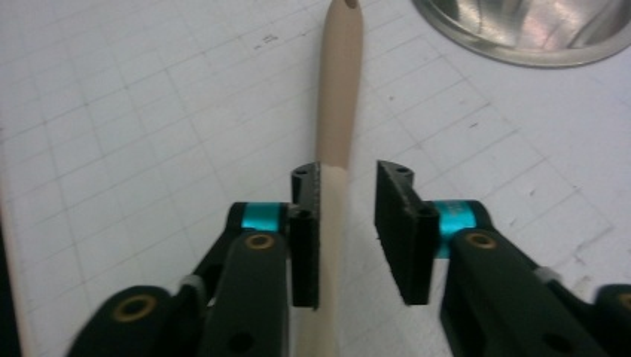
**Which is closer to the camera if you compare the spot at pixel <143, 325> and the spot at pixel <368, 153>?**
The spot at pixel <143, 325>.

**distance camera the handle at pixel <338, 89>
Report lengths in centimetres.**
16.7 cm.

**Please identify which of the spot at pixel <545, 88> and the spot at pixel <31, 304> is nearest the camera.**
The spot at pixel <31, 304>.

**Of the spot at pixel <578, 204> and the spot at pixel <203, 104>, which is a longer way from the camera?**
The spot at pixel <203, 104>.

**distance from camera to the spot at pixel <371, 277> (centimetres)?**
13.6 cm.

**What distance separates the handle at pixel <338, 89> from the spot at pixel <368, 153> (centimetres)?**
3.7 cm.

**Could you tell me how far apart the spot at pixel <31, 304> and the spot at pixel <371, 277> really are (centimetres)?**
14.5 cm.

